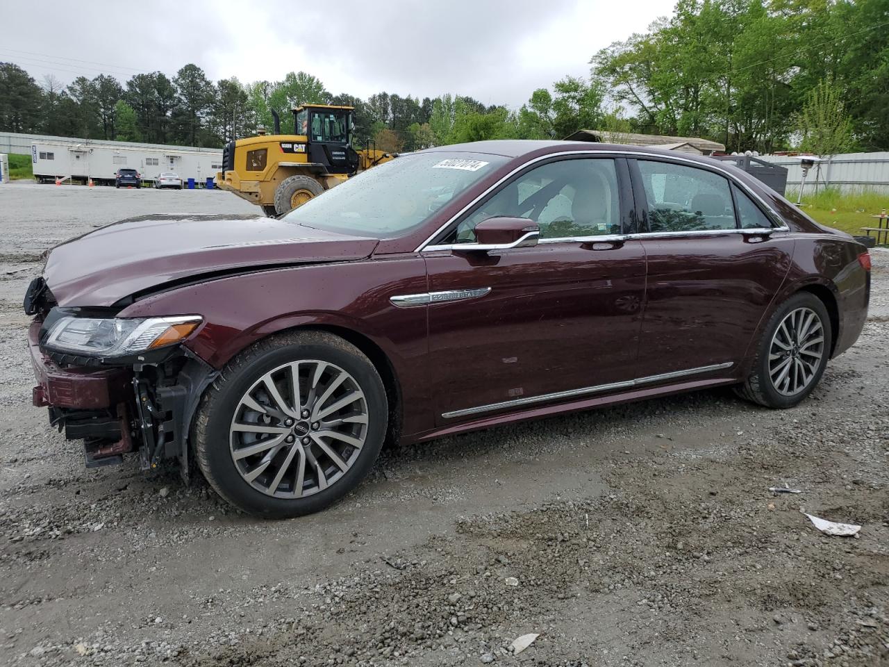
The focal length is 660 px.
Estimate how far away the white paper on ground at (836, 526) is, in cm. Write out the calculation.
Opposite edges: (804, 514), (861, 528)
True span ≈ 25.9 cm
Span in the image = √((861 − 804)² + (528 − 514)²) = 59 px
Depth = focal length × true span ÷ span in the image = 660 × 25.9 ÷ 59 = 289.7 cm
